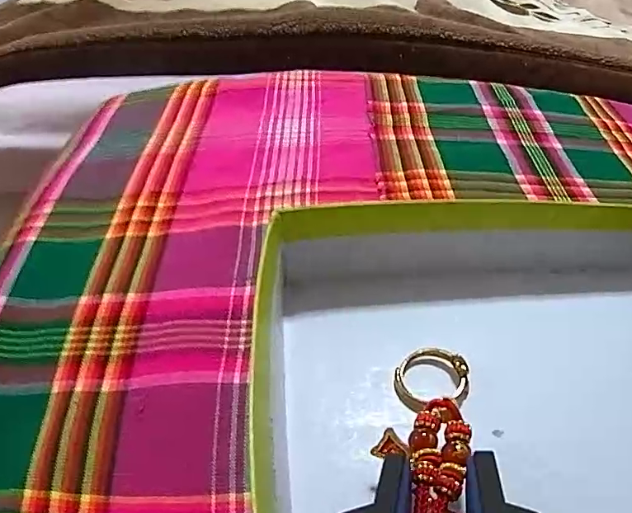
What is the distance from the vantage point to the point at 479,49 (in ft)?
1.395

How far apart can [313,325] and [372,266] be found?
0.095ft

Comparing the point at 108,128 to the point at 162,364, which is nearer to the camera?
the point at 162,364

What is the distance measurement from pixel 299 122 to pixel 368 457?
194mm

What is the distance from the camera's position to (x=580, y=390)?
143mm

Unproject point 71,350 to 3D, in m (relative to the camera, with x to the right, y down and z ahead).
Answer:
(-0.090, 0.029, 0.166)

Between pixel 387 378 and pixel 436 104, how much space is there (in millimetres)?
196

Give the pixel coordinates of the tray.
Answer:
(271, 348)

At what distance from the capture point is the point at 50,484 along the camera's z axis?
0.129m

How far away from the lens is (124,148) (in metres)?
0.265

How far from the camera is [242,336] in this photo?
169mm

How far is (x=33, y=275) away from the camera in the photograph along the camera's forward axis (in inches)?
7.62

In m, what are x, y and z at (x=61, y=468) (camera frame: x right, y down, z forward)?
(-0.082, 0.059, 0.133)

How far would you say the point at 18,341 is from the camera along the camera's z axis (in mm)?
169

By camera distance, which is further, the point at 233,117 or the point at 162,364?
the point at 233,117

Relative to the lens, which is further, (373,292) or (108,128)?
(108,128)

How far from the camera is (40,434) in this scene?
141mm

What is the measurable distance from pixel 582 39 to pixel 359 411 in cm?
68.2

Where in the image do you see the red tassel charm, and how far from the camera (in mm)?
[440, 472], 116 mm
